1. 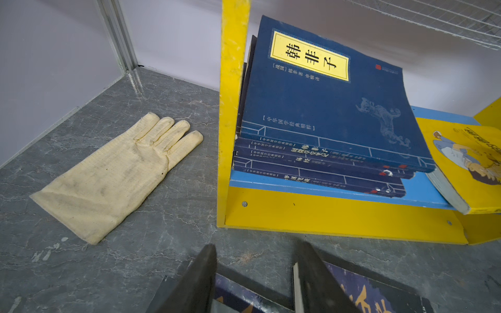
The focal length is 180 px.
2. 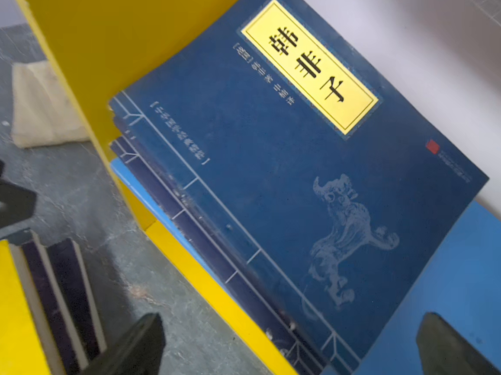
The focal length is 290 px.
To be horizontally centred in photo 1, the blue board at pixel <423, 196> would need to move left.
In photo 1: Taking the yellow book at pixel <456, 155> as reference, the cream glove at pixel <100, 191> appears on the left side in the photo.
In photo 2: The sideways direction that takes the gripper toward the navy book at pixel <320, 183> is right.
